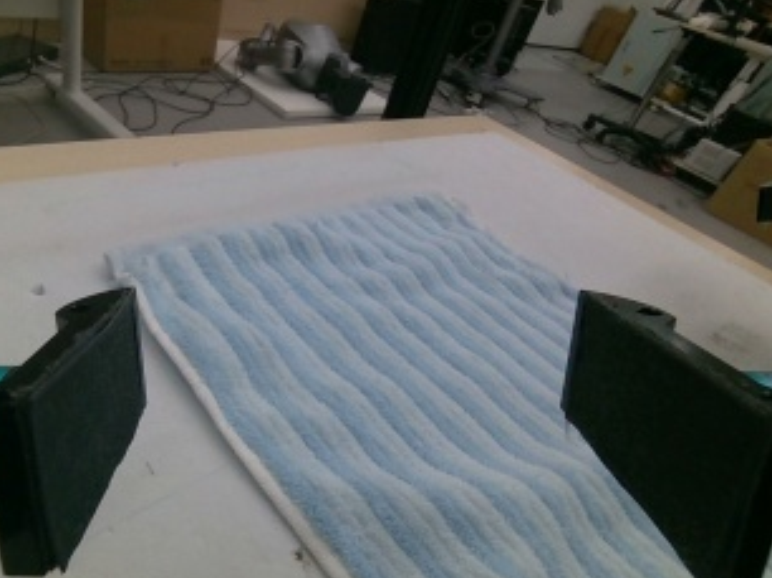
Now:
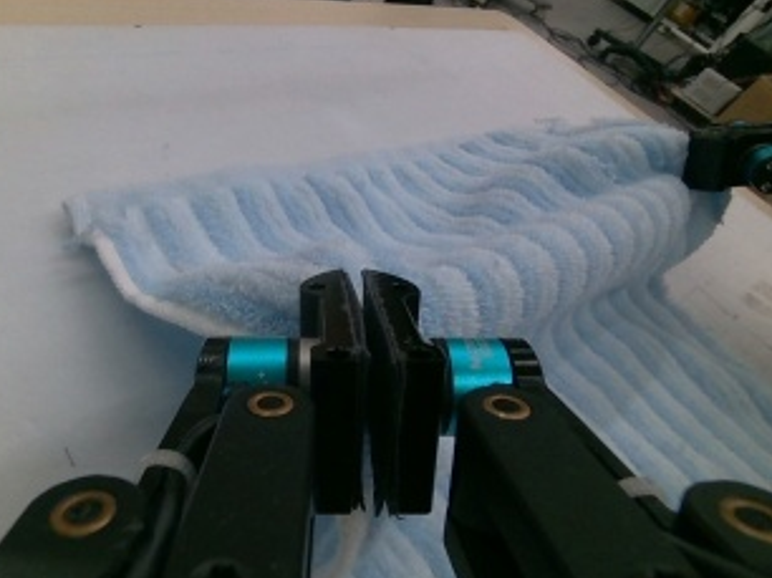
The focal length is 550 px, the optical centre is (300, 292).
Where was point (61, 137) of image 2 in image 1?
[127, 250]
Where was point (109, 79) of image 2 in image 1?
[158, 205]
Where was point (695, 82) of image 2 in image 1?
[694, 152]
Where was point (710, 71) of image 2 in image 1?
[706, 141]
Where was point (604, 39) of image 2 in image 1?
[599, 122]
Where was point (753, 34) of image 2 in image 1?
[740, 104]
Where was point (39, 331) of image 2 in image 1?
hidden
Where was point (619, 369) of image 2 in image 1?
hidden
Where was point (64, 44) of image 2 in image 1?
[123, 183]
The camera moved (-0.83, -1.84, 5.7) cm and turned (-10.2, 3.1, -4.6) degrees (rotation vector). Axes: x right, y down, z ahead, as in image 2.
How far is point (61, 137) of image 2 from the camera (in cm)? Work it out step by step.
Same point in image 1: (127, 250)
Lens distortion: small
With the camera's turn undone = (127, 250) rotated by (10.2, -3.1, 4.6) degrees = (96, 131)
Parallax in x = 96 - 61 = 35 px
Pixels from centre = 96 - 300 = -204 px
Depth = (focal length · move right - pixels from centre · move ahead) / parallax = (550 · (-0.83) - (-204) · 5.7) / 35 = (-456.5 - (-1162.8)) / 35 = 706.3 / 35 = 20.2 cm
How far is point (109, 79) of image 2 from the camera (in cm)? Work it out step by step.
Same point in image 1: (158, 205)
Lens distortion: small
With the camera's turn undone = (158, 205) rotated by (10.2, -3.1, 4.6) degrees = (130, 85)
Parallax in x = 130 - 109 = 21 px
Pixels from centre = 130 - 300 = -170 px
Depth = (focal length · move right - pixels from centre · move ahead) / parallax = (550 · (-0.83) - (-170) · 5.7) / 21 = (-456.5 - (-969)) / 21 = 512.5 / 21 = 24.4 cm
